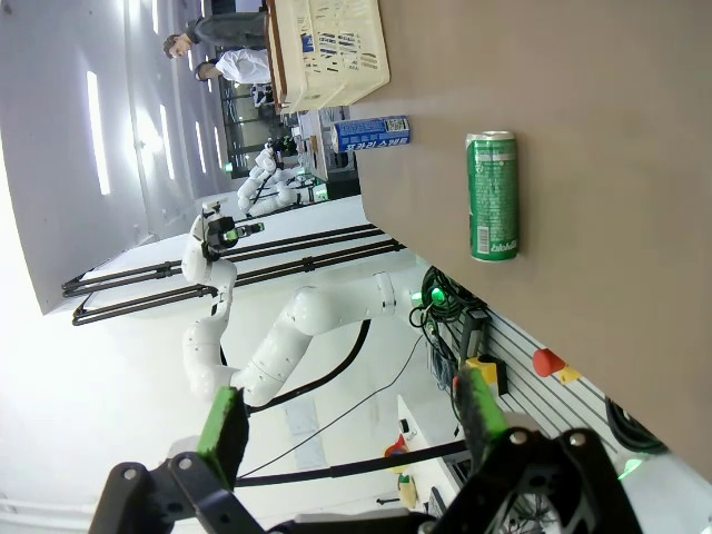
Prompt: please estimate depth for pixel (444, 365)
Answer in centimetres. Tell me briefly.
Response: 108 centimeters or so.

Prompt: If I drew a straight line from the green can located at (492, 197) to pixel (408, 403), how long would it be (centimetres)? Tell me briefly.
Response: Somewhere around 98 centimeters.

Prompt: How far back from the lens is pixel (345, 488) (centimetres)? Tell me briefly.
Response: Approximately 252 centimeters.

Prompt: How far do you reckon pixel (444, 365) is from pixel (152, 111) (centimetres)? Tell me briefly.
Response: Around 442 centimeters, point to point.

